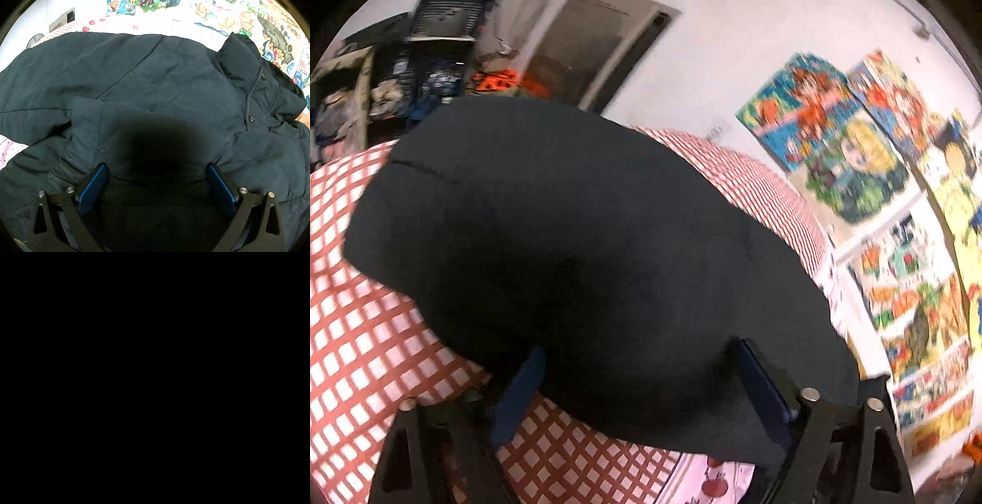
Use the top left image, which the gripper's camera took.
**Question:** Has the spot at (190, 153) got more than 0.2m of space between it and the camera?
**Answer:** no

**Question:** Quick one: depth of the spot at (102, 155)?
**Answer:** 0.113m

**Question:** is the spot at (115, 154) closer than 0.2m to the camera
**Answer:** yes

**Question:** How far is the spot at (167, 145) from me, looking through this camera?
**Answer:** 0.112m

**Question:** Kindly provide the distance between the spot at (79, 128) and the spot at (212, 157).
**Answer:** 0.152m

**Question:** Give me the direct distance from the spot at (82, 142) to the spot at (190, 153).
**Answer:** 0.116m

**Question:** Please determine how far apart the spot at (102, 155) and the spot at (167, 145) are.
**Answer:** 0.067m

